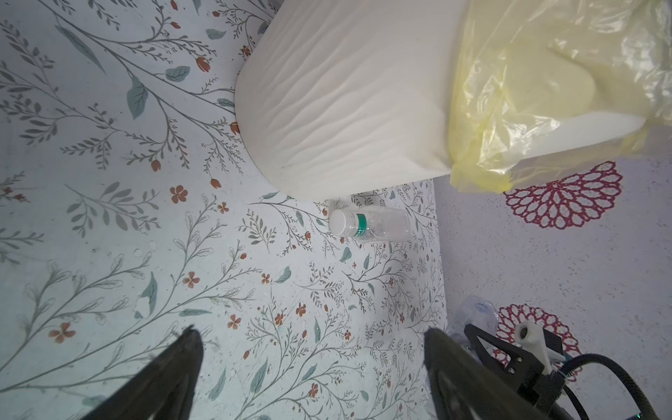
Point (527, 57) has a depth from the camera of 11.6 cm.
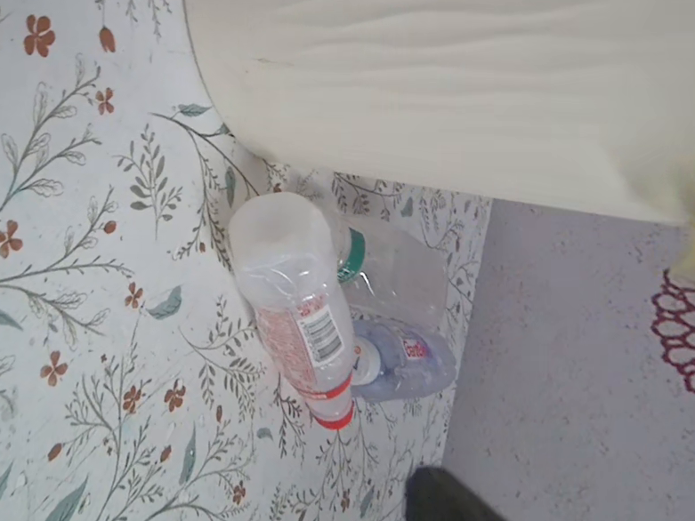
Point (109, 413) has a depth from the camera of 28.4 cm.
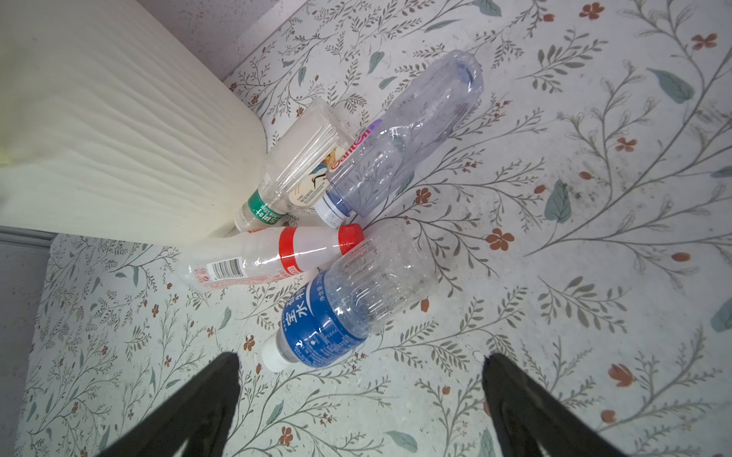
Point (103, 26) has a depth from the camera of 19.7 cm.
